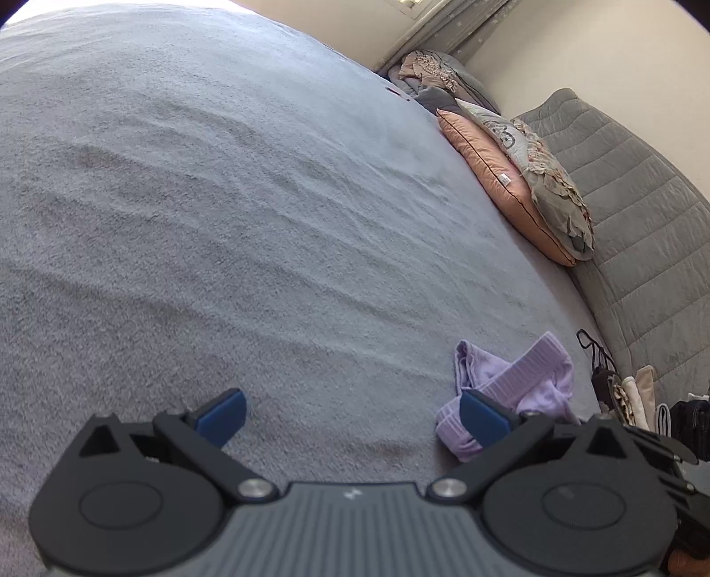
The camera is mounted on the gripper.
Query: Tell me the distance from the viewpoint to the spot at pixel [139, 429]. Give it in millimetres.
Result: The camera is 80 mm from the spot at pixel [139, 429].
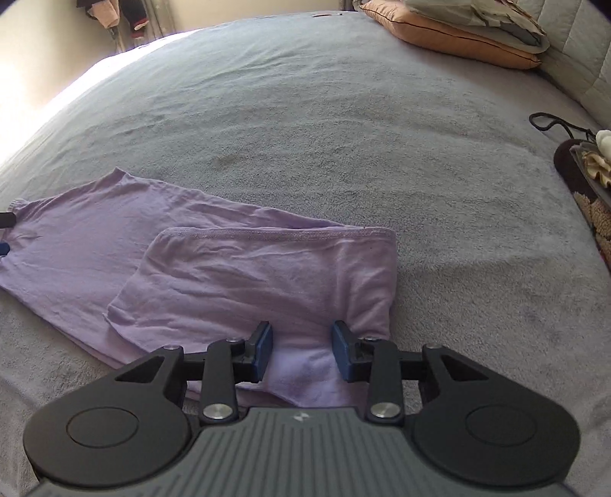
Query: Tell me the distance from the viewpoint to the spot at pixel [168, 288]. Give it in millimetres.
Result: The camera is 173 mm from the spot at pixel [168, 288].
